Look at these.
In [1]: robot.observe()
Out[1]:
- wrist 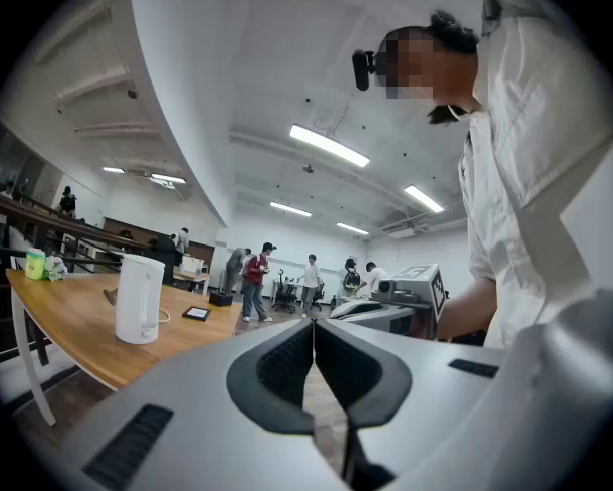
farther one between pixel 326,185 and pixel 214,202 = Pixel 326,185
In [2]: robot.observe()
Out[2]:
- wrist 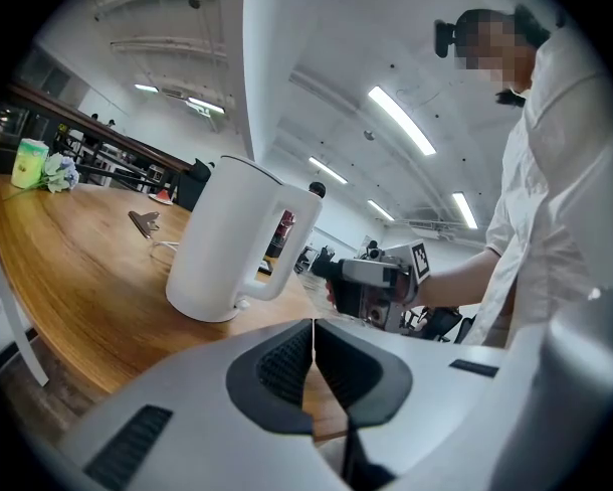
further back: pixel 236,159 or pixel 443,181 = Pixel 443,181
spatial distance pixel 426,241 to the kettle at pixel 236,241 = 5.81 meters
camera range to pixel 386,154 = 2.91 meters
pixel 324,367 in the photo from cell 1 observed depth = 0.09 meters
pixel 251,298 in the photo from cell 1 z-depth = 2.83 meters
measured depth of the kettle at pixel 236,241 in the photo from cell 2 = 0.19 meters
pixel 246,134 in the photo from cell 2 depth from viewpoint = 2.26 meters
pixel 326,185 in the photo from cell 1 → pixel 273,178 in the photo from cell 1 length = 1.42 meters
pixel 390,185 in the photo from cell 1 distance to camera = 3.39 meters
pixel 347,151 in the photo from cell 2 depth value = 3.45 meters
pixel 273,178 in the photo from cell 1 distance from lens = 3.88 meters
